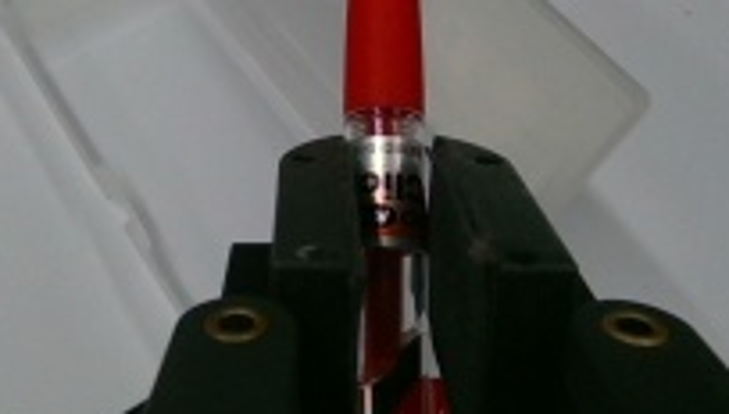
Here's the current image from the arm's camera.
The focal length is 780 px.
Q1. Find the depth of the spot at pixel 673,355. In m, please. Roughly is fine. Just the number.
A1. 0.06

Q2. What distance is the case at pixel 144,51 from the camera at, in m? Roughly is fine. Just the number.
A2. 0.27

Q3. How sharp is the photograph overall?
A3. The photograph is rather soft and blurry, with little fine detail.

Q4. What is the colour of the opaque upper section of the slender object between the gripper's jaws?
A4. The opaque upper section is red.

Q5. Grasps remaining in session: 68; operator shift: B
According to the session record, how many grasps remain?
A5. 68 grasps

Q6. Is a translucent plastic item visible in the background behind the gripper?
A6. Yes, a translucent plastic item is visible behind the gripper.

